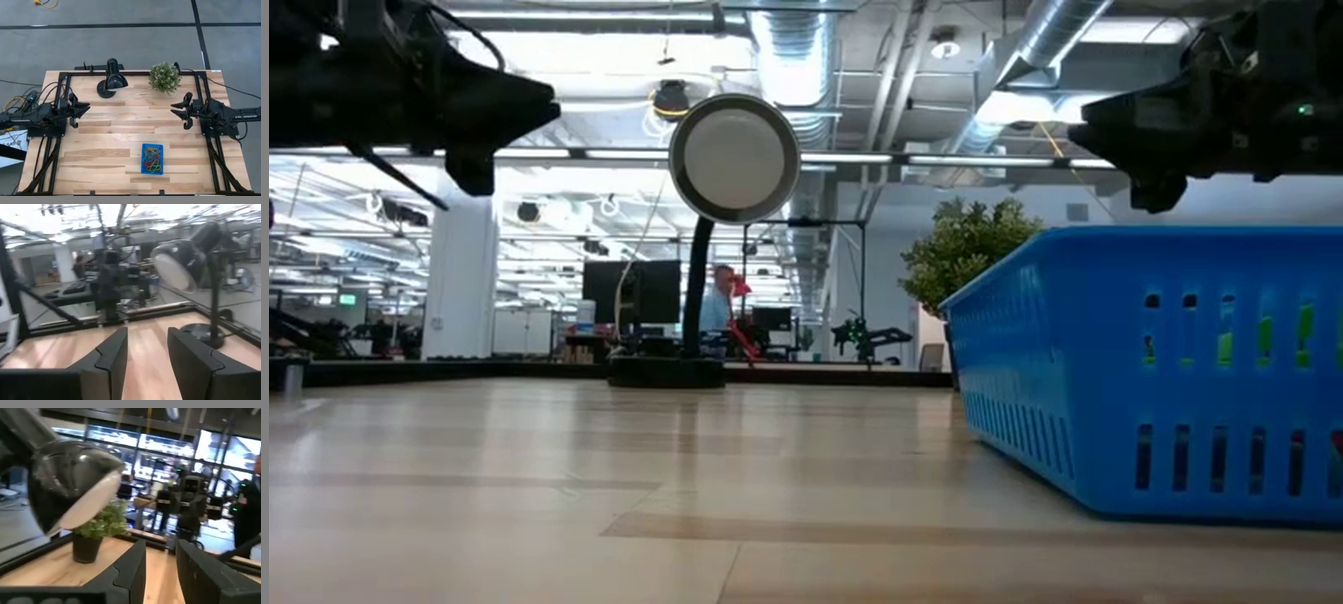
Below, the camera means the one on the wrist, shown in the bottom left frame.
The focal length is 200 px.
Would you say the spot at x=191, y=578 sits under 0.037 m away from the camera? No.
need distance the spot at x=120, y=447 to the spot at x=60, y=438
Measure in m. About 4.66 m.
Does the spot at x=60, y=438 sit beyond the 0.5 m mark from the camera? No.
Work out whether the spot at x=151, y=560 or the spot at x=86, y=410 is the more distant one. The spot at x=86, y=410.
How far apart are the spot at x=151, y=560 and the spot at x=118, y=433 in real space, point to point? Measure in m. About 4.48 m.
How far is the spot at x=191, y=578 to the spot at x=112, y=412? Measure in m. About 5.16 m.
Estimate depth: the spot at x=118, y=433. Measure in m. About 4.73 m.
